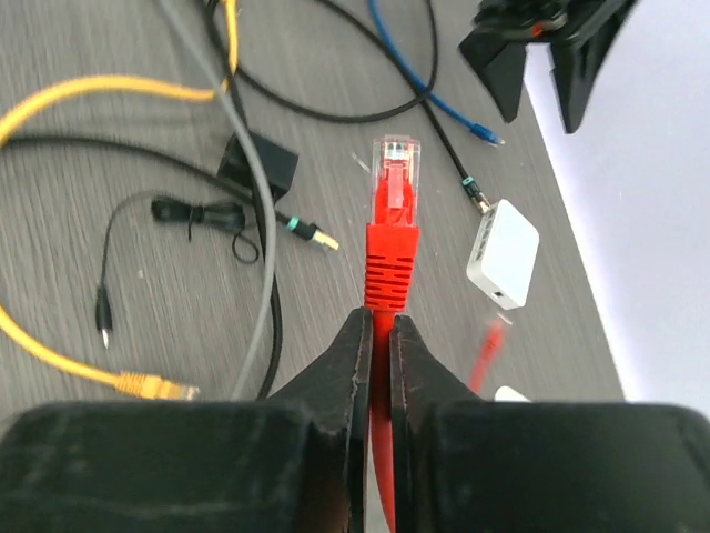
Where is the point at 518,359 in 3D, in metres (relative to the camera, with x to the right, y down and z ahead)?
(0.172, 0.097, 0.491)

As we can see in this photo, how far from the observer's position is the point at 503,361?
18.78 inches

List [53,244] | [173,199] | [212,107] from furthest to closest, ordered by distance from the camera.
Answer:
[212,107], [173,199], [53,244]

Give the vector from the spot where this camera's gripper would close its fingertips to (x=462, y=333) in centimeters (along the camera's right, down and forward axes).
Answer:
(9.5, 4.7, 30.5)

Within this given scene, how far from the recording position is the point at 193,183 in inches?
13.68

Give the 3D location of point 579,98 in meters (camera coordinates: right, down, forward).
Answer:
(0.170, -0.127, 0.349)

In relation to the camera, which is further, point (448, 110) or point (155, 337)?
point (448, 110)

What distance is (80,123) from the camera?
0.32 m

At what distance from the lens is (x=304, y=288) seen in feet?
1.23

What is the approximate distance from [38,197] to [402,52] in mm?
376

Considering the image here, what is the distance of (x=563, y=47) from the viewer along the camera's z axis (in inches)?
12.26

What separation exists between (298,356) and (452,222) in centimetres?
22.3

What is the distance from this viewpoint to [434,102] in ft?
1.72

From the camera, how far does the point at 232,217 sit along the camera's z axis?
0.34m

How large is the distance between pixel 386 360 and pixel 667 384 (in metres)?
0.60

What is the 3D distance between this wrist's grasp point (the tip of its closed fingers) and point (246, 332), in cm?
21.0

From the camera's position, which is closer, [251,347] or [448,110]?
[251,347]

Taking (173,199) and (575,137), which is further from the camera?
(575,137)

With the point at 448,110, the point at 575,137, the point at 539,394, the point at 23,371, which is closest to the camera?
the point at 23,371

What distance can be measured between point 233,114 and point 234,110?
0.103ft

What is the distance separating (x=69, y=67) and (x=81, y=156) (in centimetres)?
6.2

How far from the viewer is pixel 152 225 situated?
12.78 inches

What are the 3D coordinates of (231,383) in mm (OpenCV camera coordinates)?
(-81, 78, 325)

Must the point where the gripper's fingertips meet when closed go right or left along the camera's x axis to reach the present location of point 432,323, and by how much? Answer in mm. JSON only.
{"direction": "right", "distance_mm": 63}

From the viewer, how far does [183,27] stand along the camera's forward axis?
0.37 metres

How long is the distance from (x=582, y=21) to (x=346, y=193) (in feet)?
0.72

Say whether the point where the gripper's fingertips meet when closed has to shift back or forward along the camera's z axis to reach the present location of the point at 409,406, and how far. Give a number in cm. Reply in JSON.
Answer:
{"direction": "back", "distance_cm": 7.4}
